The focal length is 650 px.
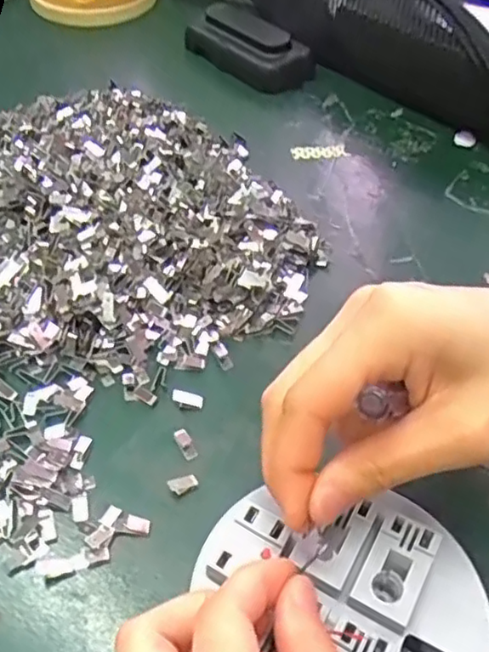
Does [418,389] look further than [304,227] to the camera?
No

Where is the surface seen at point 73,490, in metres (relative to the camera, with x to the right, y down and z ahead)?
(-0.071, 0.069, 0.262)

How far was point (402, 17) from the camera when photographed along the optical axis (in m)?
0.45

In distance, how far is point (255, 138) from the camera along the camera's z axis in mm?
445

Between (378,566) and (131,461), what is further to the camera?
(131,461)

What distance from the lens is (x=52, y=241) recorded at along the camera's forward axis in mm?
336

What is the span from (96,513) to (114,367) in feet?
0.25

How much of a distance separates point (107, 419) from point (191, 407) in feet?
0.13

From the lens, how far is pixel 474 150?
0.44 metres

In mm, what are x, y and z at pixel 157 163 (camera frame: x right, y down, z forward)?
(-52, -96, 388)

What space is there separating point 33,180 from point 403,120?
0.831ft

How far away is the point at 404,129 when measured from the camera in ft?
1.48

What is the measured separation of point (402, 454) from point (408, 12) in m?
0.35

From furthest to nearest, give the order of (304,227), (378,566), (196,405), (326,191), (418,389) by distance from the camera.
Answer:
(326,191) → (304,227) → (196,405) → (378,566) → (418,389)

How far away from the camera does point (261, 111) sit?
470 millimetres

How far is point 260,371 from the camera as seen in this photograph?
31.2 centimetres

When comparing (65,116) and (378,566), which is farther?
(65,116)

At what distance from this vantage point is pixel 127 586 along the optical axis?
9.35 inches

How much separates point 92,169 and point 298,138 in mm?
145

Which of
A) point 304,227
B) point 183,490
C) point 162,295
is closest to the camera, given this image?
point 183,490

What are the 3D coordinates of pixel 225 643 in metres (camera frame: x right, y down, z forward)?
(-0.005, 0.084, 0.166)

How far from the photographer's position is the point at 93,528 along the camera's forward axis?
251 mm

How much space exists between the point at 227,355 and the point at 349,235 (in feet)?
0.38
